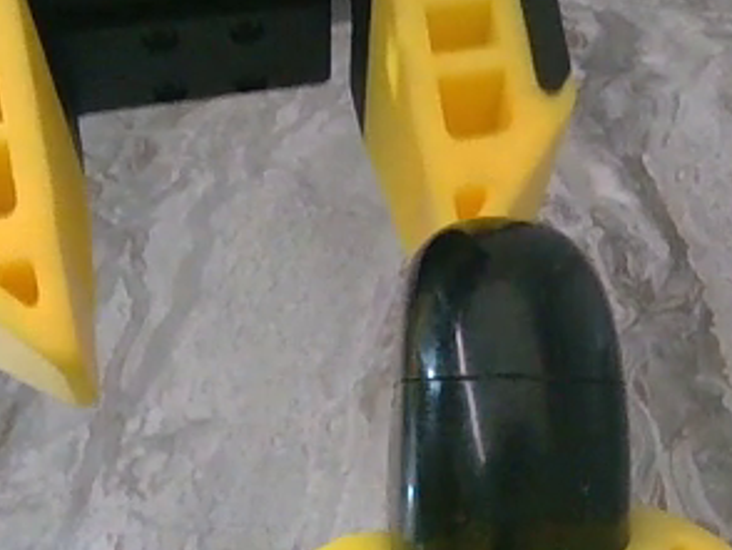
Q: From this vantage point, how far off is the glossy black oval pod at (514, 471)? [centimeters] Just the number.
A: 8.0
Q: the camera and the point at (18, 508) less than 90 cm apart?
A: yes
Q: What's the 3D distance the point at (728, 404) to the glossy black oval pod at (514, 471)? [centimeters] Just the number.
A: 32.3
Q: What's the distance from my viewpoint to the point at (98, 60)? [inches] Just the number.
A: 7.2
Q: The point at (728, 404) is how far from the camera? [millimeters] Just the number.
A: 373
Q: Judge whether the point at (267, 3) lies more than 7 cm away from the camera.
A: yes
